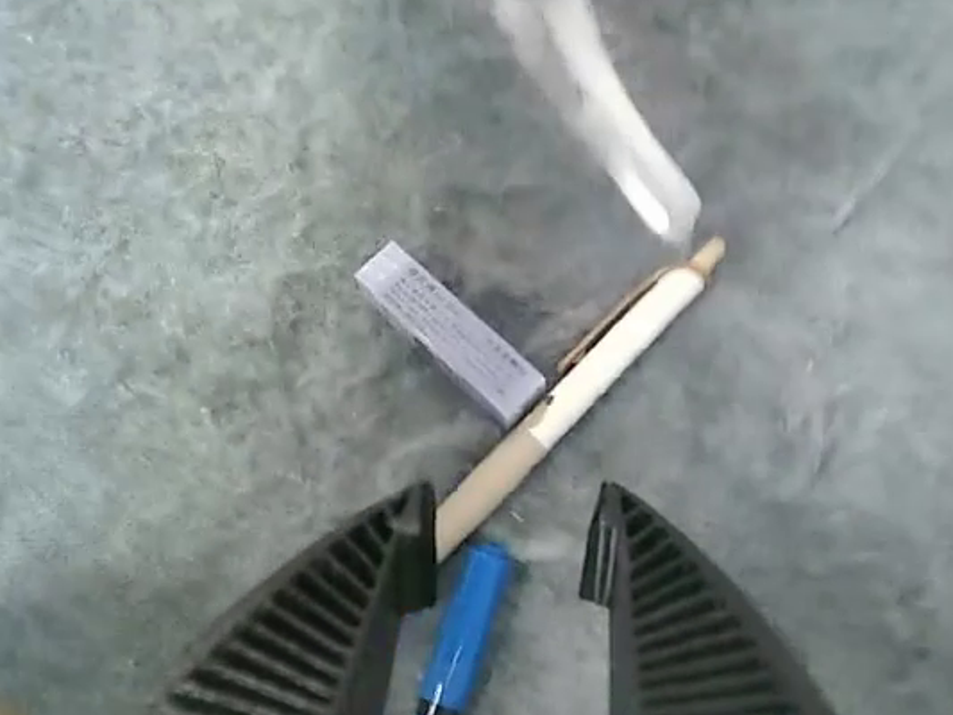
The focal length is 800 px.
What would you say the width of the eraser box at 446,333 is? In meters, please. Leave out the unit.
0.016
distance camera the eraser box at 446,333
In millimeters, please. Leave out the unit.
216
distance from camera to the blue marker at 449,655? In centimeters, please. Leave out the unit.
19.8
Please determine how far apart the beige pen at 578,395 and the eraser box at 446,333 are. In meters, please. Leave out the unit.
0.039
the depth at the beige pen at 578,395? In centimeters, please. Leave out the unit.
21.4
